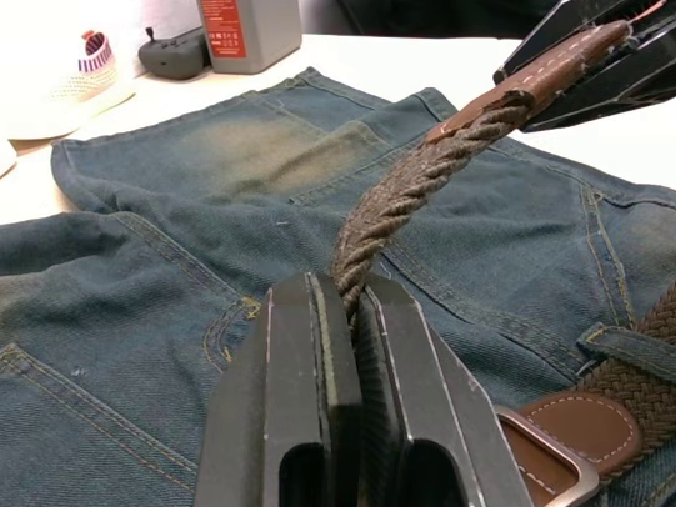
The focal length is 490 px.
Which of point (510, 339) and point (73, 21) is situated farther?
point (73, 21)

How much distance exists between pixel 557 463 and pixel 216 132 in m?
0.40

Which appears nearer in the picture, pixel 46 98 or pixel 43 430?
pixel 43 430

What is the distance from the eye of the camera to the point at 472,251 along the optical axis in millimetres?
279

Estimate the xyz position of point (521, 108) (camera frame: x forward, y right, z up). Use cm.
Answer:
(8.9, 3.2, 2.6)

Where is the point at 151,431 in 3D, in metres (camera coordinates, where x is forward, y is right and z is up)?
(0.201, -0.078, -0.074)

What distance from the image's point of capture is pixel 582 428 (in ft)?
0.55

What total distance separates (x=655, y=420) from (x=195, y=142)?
15.70 inches

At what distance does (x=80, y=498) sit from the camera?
18.1cm

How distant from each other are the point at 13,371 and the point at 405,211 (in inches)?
9.32

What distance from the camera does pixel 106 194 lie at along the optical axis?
0.36 m

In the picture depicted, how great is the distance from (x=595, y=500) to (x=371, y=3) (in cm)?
87.4

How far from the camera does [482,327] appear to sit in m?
0.23

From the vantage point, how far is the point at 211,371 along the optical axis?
221mm

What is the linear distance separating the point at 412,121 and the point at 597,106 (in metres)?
0.30

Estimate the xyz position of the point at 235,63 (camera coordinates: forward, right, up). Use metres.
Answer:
(0.604, -0.126, 0.233)

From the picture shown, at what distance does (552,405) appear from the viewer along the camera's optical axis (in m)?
0.18

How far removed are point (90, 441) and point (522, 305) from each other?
20.3cm

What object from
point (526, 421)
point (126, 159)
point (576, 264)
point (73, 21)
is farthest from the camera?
point (73, 21)

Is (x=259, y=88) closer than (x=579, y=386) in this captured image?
No

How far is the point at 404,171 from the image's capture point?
0.299ft

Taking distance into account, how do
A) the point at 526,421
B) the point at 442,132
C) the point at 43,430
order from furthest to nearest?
the point at 43,430 > the point at 526,421 > the point at 442,132

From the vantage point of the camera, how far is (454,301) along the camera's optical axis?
24.9cm
